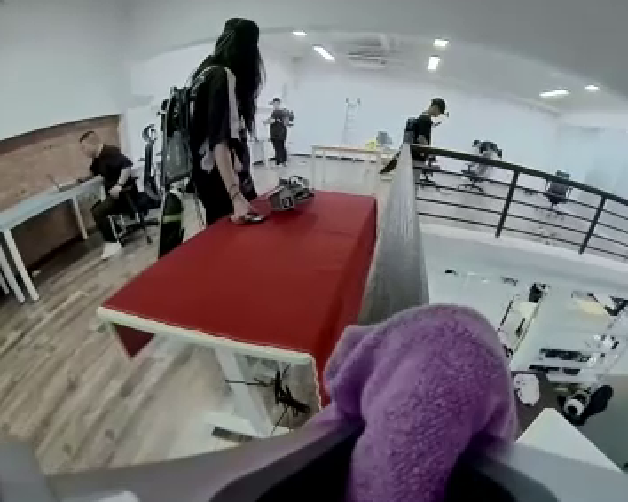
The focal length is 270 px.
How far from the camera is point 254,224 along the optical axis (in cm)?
112.2

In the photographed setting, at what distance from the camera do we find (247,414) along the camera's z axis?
90.5 centimetres

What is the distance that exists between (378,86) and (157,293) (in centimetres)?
828.1

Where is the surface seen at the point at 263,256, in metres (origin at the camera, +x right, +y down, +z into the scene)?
(-0.159, 0.015, 0.865)

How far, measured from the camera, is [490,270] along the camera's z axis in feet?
8.65

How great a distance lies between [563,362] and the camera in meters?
2.91

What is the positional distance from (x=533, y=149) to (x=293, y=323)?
8.87 meters

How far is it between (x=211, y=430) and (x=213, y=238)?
0.83 metres

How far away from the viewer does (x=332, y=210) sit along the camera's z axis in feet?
4.19

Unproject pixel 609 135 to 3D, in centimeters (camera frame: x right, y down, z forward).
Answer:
(589.3, -288.0, 331.6)

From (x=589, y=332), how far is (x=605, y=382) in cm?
208.6

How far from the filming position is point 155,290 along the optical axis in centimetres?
72.4

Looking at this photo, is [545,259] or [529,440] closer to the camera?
[529,440]

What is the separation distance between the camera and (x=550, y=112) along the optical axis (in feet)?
17.51

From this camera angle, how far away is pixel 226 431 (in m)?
1.05

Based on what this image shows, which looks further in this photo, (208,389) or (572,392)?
(572,392)

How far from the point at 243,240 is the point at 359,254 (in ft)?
1.37

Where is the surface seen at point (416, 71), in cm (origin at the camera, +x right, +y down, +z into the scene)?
(246.9, -507.3, 647.9)

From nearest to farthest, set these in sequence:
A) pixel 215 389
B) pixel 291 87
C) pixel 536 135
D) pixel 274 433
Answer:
1. pixel 274 433
2. pixel 215 389
3. pixel 536 135
4. pixel 291 87

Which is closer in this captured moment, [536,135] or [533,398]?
[533,398]

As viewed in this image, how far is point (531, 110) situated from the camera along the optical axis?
5590 millimetres

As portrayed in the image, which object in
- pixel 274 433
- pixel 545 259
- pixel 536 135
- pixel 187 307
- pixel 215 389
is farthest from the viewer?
pixel 536 135

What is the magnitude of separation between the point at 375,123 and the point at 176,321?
8.30 meters
